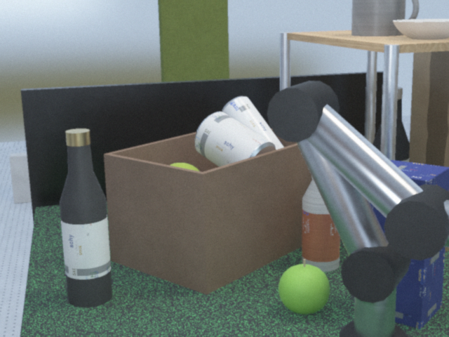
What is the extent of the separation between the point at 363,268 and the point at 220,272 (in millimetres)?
292

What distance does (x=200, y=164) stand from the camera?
1.170 m

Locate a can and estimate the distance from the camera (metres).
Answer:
(229, 140), 1.000 metres

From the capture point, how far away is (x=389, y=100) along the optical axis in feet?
3.153

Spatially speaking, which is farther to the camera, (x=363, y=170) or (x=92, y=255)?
(x=92, y=255)

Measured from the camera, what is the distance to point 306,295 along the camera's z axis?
2.736 feet

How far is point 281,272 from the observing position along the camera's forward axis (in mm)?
995

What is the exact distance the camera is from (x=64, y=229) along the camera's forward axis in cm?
88.0

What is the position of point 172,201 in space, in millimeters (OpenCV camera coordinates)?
(-71, 46, 934)

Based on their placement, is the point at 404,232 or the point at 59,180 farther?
the point at 59,180

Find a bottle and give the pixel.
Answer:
[84, 227]

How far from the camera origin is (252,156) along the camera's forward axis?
97.8cm

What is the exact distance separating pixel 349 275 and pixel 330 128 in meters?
0.154

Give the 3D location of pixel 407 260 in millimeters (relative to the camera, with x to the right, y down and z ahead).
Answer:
(194, 97, 723)

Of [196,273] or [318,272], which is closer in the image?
[318,272]

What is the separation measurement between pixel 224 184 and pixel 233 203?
0.035 metres

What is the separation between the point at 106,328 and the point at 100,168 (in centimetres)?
60.5

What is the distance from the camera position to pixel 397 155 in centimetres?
110.3

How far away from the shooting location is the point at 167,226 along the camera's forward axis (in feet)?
3.123
